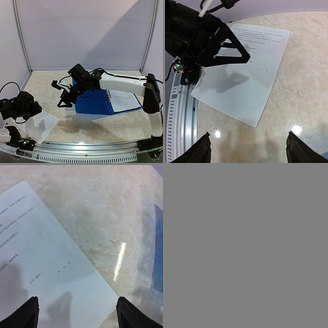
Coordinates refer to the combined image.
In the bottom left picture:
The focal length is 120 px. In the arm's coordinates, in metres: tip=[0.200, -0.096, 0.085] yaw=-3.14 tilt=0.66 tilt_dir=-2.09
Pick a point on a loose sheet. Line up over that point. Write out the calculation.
Loose sheet: at (76, 315)
Where the gripper would land: (58, 284)
Error right in the picture ≈ 0.031 m
Error up in the picture ≈ -0.060 m
Picture right, in the arm's axes = (cos(yaw), sin(yaw)) = (cos(-3.14), sin(-3.14)) = (-1.000, -0.002)
Picture up, in the arm's axes = (-sin(yaw), cos(yaw)) = (0.002, -1.000)
Move = error right × picture right + error up × picture up = 0.031 × (-1.000, -0.002) + (-0.060) × (0.002, -1.000) = (-0.031, 0.060) m
Target = tip + move = (0.200, -0.096) + (-0.031, 0.060) = (0.169, -0.036) m
Length of the move = √((-0.031)² + 0.060²) = 0.068 m
Lined up before moving (within 0.02 m)? 0.068 ≥ 0.02, so no
